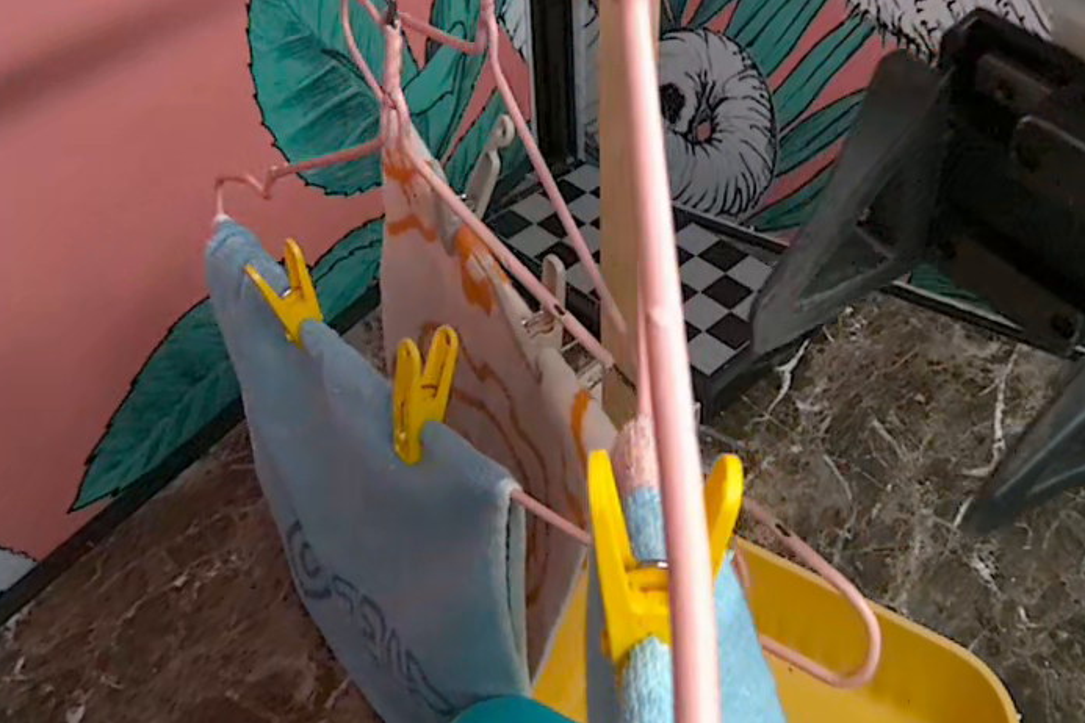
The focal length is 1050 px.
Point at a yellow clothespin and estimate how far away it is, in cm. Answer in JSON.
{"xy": [425, 376], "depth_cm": 44.2}
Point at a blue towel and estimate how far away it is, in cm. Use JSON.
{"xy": [404, 539], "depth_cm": 46.7}
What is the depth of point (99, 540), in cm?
70.3
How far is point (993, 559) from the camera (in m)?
0.701
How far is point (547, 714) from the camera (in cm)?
49.0
